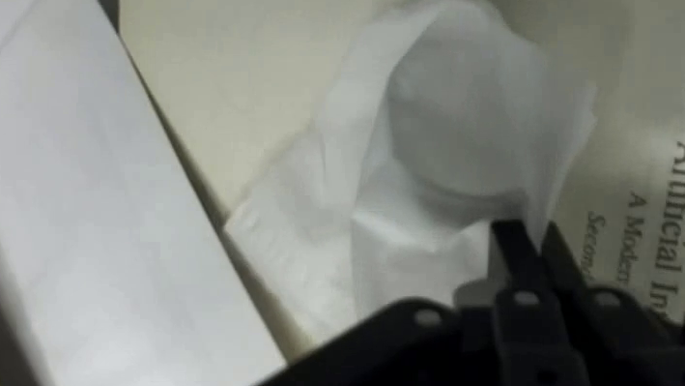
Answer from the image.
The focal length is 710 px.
If you measured straight from pixel (x=192, y=335) to pixel (x=542, y=240) with a ruler, what would you get (centimeters)?
Answer: 13 centimetres.
Determine whether pixel (x=192, y=335) is positioned at a distance of less than 60 centimetres from the camera.
Answer: Yes.
Which one's nearer, pixel (x=368, y=220) or pixel (x=220, y=249)?
Answer: Pixel (x=368, y=220).
